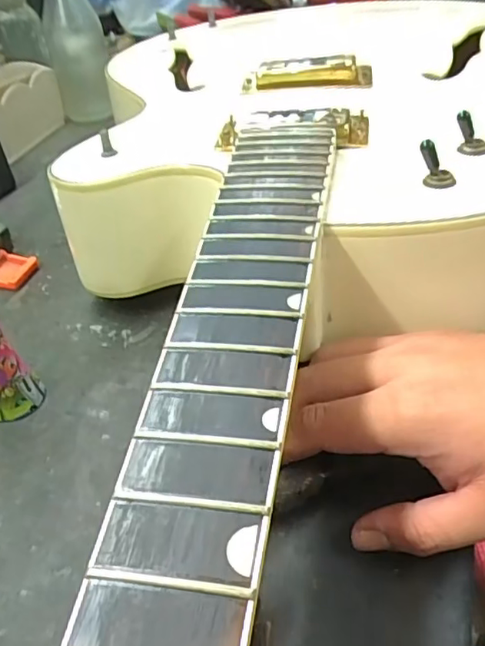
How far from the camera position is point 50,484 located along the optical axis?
1.001 feet

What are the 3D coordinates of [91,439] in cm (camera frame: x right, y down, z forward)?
(-9.0, 7.0, 33.0)

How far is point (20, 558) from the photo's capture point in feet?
0.894

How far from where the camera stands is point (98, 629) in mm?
140

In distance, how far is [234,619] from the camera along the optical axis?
13.9 cm

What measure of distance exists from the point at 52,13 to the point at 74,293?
44.0cm

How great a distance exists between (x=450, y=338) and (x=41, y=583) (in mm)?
229

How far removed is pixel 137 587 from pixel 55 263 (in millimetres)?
374

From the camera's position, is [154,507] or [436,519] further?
[436,519]

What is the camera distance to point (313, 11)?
0.656m

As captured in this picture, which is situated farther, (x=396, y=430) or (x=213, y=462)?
(x=396, y=430)

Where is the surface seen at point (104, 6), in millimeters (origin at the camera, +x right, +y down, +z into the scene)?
(-205, -462, 896)

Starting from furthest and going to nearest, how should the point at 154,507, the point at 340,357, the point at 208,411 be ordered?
the point at 340,357
the point at 208,411
the point at 154,507

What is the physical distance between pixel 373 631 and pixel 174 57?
0.522 metres

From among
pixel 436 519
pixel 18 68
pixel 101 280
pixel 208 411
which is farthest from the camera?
pixel 18 68

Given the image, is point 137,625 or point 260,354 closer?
point 137,625

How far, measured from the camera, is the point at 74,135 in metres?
0.742

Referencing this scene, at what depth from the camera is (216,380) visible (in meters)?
0.201

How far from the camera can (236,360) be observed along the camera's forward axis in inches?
8.27

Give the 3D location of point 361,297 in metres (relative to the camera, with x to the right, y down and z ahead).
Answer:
(0.063, -0.012, 0.307)

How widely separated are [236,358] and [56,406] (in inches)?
7.45

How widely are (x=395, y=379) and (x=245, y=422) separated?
0.093 metres

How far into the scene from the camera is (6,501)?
299 millimetres
